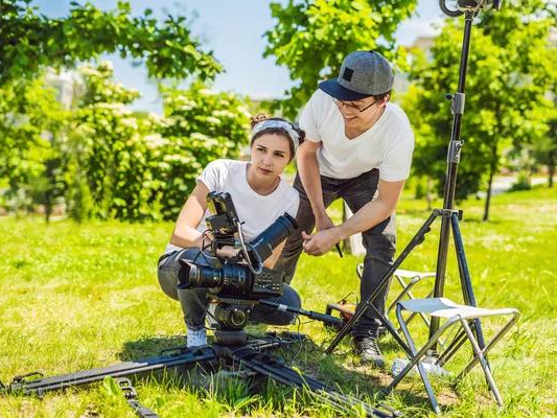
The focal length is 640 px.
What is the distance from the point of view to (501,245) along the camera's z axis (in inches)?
505

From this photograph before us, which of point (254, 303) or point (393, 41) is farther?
point (393, 41)

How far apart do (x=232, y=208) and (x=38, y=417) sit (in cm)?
129

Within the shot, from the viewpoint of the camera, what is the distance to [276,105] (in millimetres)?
8657

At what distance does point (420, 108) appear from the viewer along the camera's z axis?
956 inches

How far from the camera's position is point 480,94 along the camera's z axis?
836 inches

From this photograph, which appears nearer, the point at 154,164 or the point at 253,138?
the point at 253,138

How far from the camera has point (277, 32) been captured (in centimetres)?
839

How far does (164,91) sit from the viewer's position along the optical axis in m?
14.0

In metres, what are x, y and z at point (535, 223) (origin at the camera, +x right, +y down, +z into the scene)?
(7.80, 0.43, 19.29)

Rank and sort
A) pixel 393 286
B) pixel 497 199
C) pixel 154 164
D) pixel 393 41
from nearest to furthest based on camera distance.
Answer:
pixel 393 286 < pixel 393 41 < pixel 154 164 < pixel 497 199

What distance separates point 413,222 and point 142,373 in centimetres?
1534

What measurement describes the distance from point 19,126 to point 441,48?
1567 cm

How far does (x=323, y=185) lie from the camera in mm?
4563

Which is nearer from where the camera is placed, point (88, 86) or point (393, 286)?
point (393, 286)

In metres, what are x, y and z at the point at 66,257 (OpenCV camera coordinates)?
(-2.46, 0.56, 7.44)

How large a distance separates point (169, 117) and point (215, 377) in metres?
11.0

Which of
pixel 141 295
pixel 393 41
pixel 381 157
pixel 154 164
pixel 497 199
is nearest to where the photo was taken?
pixel 381 157

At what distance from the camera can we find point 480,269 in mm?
8503

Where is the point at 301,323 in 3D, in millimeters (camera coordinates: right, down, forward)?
(176, 876, 4889)

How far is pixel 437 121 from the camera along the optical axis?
2389 cm

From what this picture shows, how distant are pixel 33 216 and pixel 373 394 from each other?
12.9 metres

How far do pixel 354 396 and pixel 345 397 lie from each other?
0.38 metres
